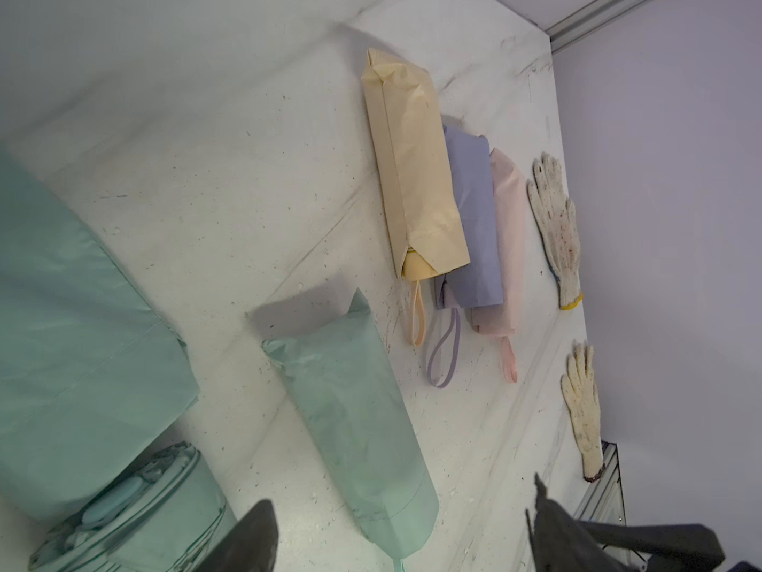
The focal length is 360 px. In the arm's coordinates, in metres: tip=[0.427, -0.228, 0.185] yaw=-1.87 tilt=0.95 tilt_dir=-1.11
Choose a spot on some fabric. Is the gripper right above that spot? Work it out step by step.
Fabric: at (108, 569)
Spot straight below the gripper: (213, 437)
Gap right in the image ≈ -0.048 m
Gap up in the image ≈ -0.038 m
Image right, in the arm's axes = (cos(yaw), sin(yaw)) = (cos(-1.87), sin(-1.87)) = (-0.295, -0.956)
Image up, in the arm's axes = (-sin(yaw), cos(yaw)) = (0.956, -0.295)
Move = gap right × image right + gap up × image up = -0.048 × (-0.295, -0.956) + (-0.038) × (0.956, -0.295) = (-0.022, 0.057) m
Goal = tip + move = (0.427, -0.228) + (-0.022, 0.057) = (0.405, -0.171) m
Distance to move = √((-0.022)² + 0.057²) = 0.061 m
Lined up (within 0.02 m)? 0.061 ≥ 0.02, so no
